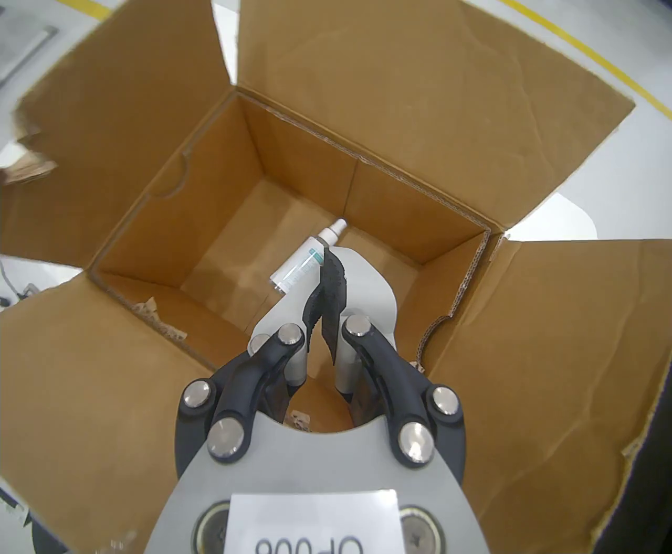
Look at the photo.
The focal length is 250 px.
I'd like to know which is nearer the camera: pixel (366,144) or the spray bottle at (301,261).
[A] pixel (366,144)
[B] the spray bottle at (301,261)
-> [A] pixel (366,144)
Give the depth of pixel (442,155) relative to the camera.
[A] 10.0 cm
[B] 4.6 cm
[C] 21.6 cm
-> [C] 21.6 cm
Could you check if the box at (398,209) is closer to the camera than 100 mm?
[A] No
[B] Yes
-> [A] No
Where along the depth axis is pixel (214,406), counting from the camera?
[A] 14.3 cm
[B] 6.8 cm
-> [B] 6.8 cm
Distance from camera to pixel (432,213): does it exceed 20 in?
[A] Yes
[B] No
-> [B] No
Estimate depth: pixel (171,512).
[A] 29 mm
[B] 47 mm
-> [B] 47 mm
